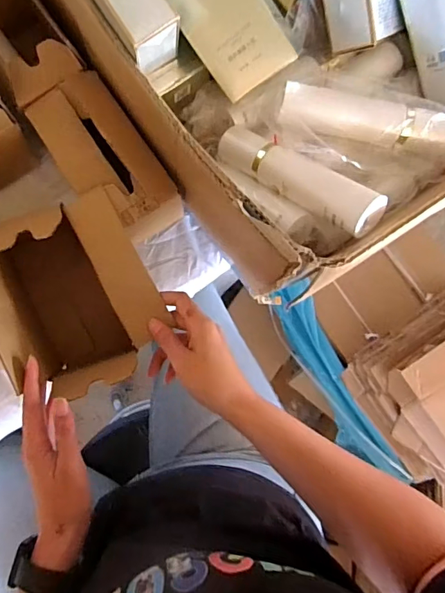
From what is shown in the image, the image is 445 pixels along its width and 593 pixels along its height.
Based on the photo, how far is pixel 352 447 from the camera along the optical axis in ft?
3.018

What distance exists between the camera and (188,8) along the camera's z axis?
0.398 meters

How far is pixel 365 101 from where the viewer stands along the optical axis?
0.437 meters

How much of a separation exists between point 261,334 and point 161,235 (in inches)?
21.15

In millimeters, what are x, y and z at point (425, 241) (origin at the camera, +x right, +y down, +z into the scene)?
(358, -107, 880)

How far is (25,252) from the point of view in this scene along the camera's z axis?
539 mm

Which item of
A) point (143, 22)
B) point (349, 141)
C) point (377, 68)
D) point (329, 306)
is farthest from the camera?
point (329, 306)

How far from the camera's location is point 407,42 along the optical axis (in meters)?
0.472

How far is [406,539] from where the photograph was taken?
386mm

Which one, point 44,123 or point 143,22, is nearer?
point 143,22

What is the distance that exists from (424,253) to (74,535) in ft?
2.449

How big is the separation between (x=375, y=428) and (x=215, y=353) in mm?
502

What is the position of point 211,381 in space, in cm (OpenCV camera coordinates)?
(-1.3, 7.4, 42.3)

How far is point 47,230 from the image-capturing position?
41.7cm

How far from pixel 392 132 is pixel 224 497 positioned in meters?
0.396

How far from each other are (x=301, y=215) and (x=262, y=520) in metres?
0.301

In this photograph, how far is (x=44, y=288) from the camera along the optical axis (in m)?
0.553

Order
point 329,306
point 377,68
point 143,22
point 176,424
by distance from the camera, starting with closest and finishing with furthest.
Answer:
point 143,22
point 377,68
point 176,424
point 329,306

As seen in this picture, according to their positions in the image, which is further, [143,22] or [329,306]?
[329,306]

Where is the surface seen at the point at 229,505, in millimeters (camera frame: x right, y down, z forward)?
(2, 207, 487)

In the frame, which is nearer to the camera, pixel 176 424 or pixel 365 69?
pixel 365 69

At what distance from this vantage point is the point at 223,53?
1.329 ft

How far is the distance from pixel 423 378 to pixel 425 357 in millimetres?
29
